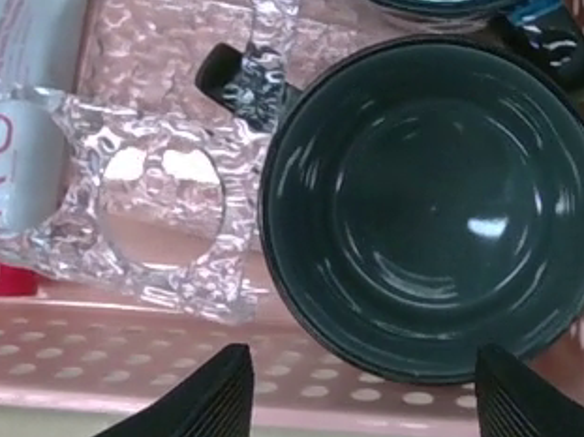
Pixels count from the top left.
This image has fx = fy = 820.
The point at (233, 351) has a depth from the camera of 5.4 in.
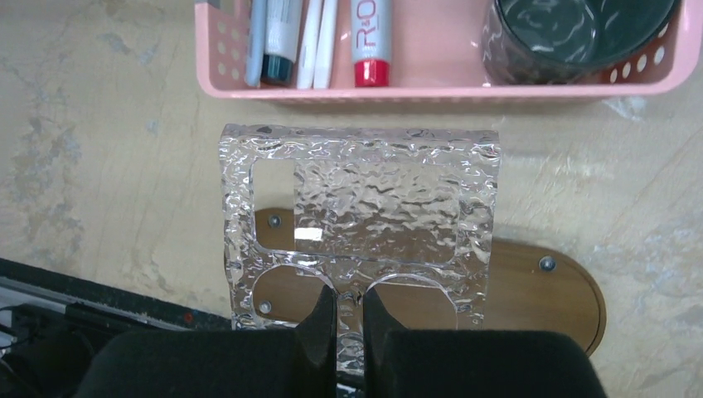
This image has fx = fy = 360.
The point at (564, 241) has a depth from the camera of 11.1 in.
